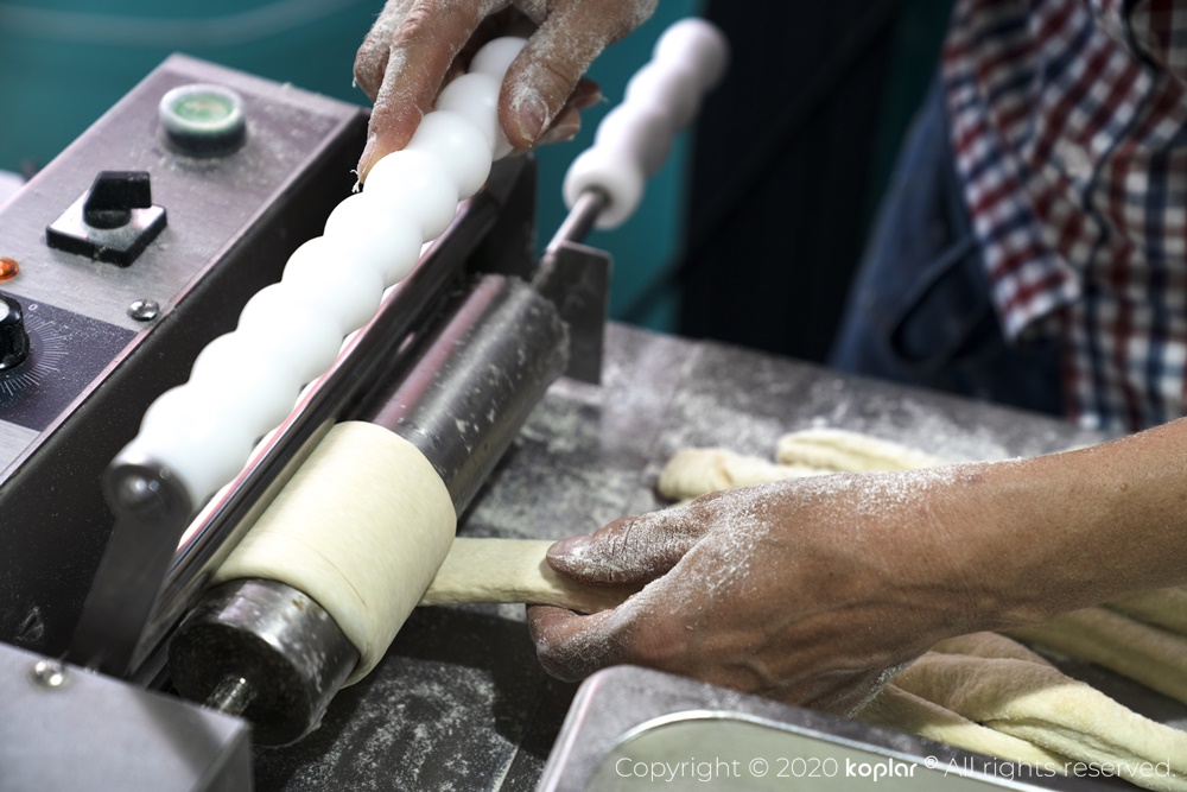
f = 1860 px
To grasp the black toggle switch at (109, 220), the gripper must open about 4.0 centimetres.
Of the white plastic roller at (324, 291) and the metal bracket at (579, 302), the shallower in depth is the white plastic roller.
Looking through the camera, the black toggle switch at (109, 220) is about 66.7 centimetres away.
